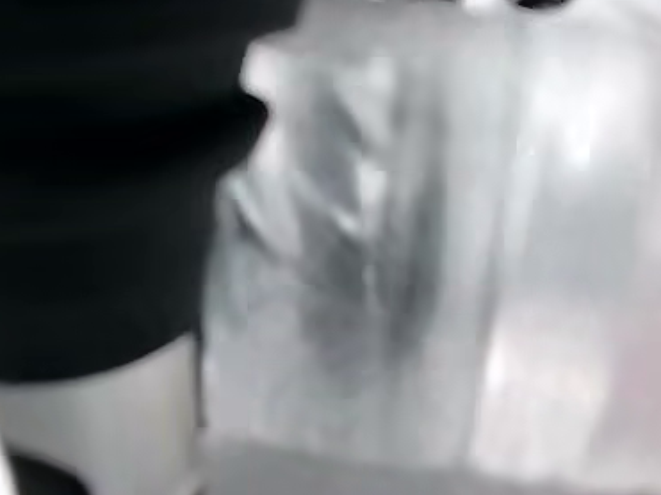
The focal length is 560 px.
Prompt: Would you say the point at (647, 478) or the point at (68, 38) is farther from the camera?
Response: The point at (647, 478)

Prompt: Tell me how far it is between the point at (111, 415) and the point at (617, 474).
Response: 8.9 cm

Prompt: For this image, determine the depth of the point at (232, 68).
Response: 5.8 cm

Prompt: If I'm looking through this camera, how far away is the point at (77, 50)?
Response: 4.7 cm

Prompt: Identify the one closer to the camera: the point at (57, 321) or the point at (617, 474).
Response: The point at (57, 321)

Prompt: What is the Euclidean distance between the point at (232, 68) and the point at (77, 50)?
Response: 1.5 cm

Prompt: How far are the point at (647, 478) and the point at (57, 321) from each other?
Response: 10.2 cm

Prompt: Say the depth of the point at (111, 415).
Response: 6.7 cm

